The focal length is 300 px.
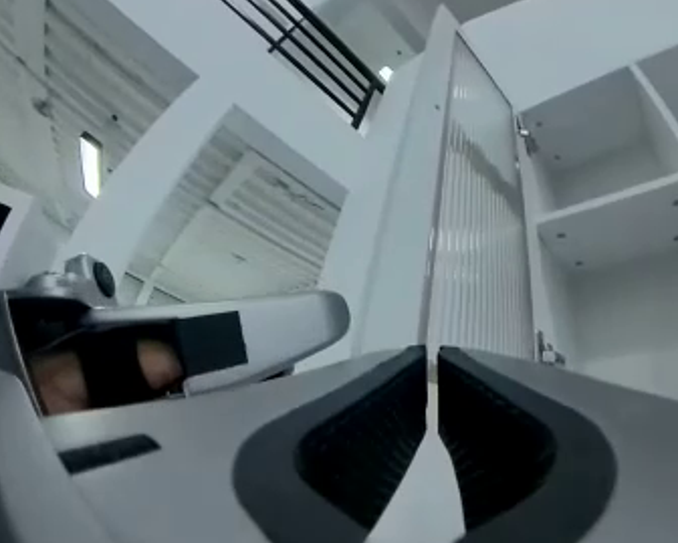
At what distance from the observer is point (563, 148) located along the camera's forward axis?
567 mm

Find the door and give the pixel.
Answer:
(438,182)

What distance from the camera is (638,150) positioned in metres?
0.447

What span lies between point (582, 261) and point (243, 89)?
1696 mm

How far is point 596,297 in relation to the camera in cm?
46.2

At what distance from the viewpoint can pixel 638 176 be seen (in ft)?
1.444

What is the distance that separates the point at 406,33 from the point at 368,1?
0.642m

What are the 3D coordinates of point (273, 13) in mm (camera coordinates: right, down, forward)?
(-670, -2009, 2000)

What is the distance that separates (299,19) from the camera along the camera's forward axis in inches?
85.17

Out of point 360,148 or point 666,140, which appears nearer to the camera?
point 666,140

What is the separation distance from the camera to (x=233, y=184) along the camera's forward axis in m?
2.286

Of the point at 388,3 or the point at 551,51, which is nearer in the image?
the point at 551,51

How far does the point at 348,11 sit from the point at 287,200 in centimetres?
274.8

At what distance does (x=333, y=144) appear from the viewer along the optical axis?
180.3cm

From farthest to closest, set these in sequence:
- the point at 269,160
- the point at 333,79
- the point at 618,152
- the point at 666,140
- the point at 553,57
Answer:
the point at 333,79
the point at 269,160
the point at 553,57
the point at 618,152
the point at 666,140

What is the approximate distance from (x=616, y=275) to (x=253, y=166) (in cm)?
204.1

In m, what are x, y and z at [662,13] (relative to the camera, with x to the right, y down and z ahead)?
(1.116, -0.905, 0.432)

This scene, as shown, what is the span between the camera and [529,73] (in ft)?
2.974
